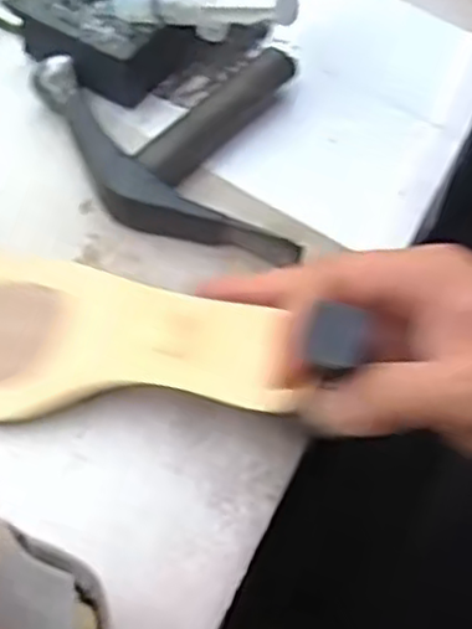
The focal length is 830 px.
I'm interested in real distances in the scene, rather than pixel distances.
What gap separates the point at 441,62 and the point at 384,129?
0.06m

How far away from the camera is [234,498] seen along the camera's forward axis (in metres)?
0.36

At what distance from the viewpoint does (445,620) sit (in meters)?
0.51

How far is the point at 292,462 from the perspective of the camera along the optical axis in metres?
0.36

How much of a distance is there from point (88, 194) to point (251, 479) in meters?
0.17

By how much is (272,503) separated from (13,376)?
0.13 meters

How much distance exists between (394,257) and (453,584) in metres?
0.28

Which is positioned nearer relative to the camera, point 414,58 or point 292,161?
point 292,161

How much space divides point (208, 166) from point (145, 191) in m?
0.05

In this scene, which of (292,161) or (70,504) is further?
(292,161)

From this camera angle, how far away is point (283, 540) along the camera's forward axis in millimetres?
532

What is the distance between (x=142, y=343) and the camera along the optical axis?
36.1 cm

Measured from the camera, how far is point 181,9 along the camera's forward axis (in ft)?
1.33

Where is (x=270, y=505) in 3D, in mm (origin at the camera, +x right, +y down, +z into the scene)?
(15, 84, 357)

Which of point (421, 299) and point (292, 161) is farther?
point (292, 161)

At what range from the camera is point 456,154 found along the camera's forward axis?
0.46 m

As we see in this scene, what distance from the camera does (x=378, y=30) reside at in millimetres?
506

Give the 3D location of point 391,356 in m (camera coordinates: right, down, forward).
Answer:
(0.057, 0.016, 0.307)

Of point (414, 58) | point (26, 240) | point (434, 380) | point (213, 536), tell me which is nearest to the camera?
point (434, 380)

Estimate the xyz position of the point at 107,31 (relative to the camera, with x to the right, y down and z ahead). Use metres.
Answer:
(-0.069, -0.149, 0.452)

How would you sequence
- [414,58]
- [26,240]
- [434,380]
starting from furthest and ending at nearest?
[414,58] > [26,240] > [434,380]

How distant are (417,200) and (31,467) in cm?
24.4

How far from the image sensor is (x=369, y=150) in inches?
18.30
